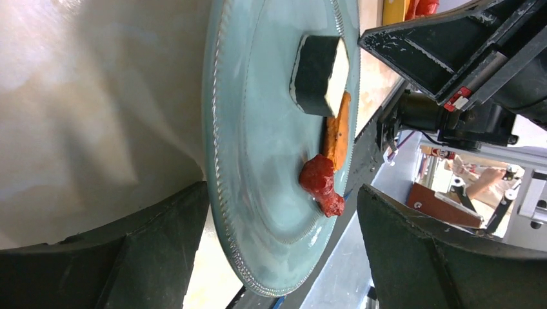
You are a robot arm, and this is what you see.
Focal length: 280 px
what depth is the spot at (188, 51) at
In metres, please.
0.122 m
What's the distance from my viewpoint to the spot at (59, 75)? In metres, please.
0.087 m
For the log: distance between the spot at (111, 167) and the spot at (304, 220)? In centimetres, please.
13.7 cm
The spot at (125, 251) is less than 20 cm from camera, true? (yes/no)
yes
